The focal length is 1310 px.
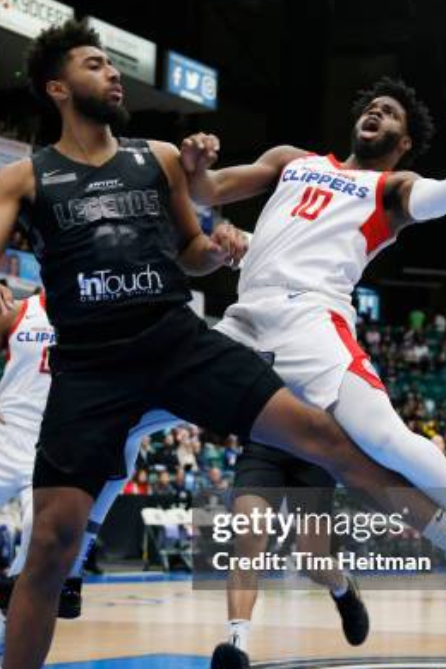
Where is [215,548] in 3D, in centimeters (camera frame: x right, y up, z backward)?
(-10, -275, -1677)

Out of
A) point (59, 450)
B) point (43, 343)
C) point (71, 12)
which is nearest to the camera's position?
point (59, 450)

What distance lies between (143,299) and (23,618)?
100cm

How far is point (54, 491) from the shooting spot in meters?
3.81

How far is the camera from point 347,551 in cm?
1737

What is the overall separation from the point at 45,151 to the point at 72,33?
0.44 meters

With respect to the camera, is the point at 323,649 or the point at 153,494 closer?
the point at 323,649

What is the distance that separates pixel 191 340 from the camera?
3958 mm

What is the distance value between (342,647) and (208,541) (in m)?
8.81

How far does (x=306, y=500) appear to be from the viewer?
762 cm

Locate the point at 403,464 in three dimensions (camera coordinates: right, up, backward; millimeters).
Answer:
(579, -414, -4152)

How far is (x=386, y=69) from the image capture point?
32993 mm

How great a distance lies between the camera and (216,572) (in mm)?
16919

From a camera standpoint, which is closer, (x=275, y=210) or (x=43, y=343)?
(x=275, y=210)

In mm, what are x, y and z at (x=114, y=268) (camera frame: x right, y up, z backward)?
(-326, 198, -3939)

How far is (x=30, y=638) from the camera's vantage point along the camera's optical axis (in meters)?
3.82

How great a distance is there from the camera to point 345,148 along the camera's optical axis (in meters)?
32.1

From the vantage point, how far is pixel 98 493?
3.89m

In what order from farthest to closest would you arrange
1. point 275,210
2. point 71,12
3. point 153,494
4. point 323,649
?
point 71,12, point 153,494, point 323,649, point 275,210

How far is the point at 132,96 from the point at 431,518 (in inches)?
913

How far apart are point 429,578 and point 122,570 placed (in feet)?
14.8

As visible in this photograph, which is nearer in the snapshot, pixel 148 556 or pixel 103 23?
pixel 148 556

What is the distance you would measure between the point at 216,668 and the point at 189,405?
2.13m
